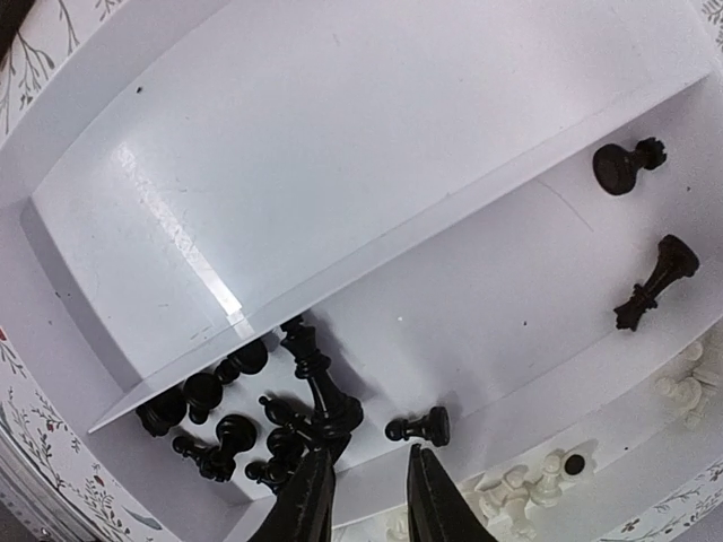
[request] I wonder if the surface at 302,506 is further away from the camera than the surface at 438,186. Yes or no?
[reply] no
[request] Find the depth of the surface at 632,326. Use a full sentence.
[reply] Seen from the camera, the surface at 632,326 lies at a depth of 120 mm.
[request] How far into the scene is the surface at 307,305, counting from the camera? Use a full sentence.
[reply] The distance from the camera to the surface at 307,305 is 101 mm.
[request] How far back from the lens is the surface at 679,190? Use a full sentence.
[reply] Measured from the camera, the surface at 679,190 is 114 mm away.
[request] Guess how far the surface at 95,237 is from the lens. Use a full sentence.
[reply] The surface at 95,237 has a depth from the camera of 129 mm.
